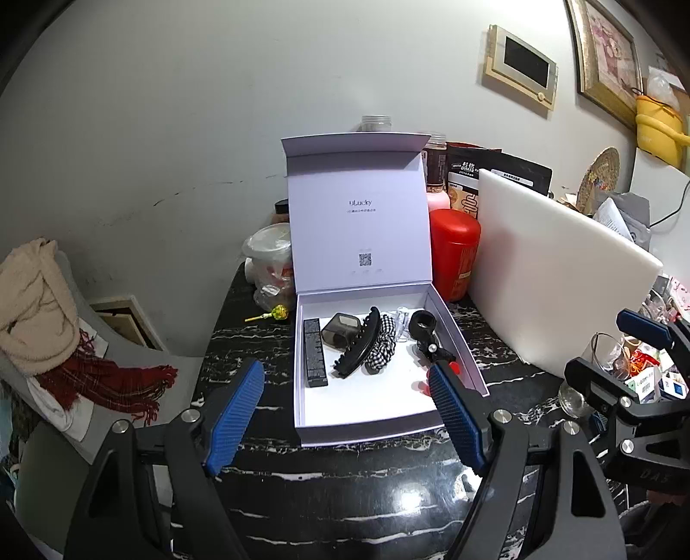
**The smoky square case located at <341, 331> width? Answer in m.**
0.058m

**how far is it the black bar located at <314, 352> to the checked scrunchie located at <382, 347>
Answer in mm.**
96mm

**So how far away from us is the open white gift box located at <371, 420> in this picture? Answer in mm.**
247mm

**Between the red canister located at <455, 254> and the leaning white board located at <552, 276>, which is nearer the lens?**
the leaning white board

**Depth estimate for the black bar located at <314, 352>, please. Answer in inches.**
14.4in

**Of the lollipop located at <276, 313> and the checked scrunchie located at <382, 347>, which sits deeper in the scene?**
the lollipop

